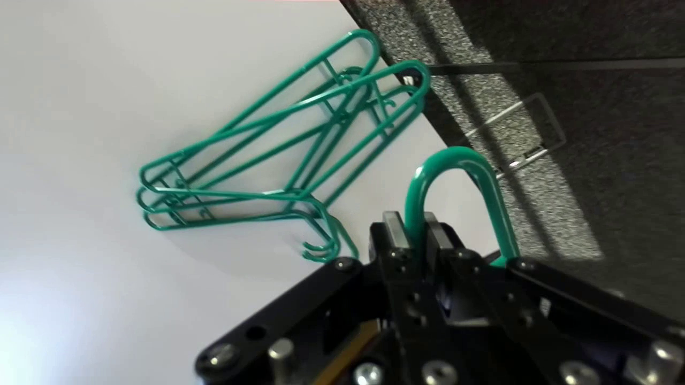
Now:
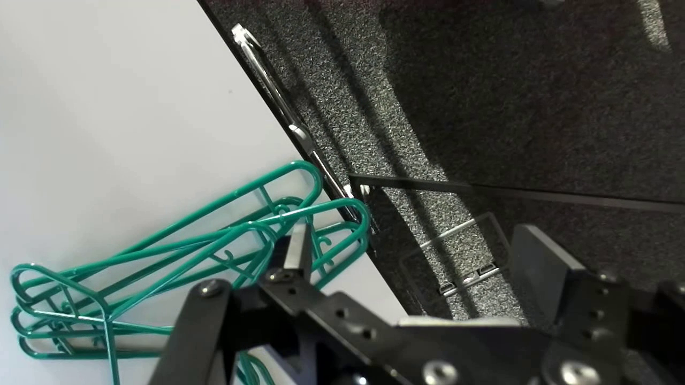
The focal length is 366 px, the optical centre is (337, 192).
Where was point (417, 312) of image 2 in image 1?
hidden
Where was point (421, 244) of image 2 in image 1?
[467, 133]
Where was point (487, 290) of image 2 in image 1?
[535, 172]
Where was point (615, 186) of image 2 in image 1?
[682, 47]
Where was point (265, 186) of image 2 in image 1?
[328, 58]
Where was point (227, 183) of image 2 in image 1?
[294, 61]
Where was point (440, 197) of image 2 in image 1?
[485, 82]
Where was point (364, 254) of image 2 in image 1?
[420, 115]
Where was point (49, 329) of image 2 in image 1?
[166, 205]
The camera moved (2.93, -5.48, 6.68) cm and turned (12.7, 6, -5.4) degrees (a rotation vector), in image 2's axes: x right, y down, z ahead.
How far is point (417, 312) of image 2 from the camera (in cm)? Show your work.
Match in image 1: hidden, so can't triangulate
Estimated depth: about 128.5 cm
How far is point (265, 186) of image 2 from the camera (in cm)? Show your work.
Match in image 1: (328, 58)
Lens distortion: small
With the camera's turn undone = (328, 58) rotated by (-12.7, -6, 5.4) degrees = (299, 142)
Disparity in y = 142 - 186 = -44 px
Pixels from centre = 142 - 192 = -50 px
Depth = (focal length * move down - pixels from centre * move ahead) / disparity = (366 * (-5.48) - (-50) * 6.68) / (-44) = (-2005.68 - (-334)) / (-44) = -1671.68 / (-44) = 38.0 cm
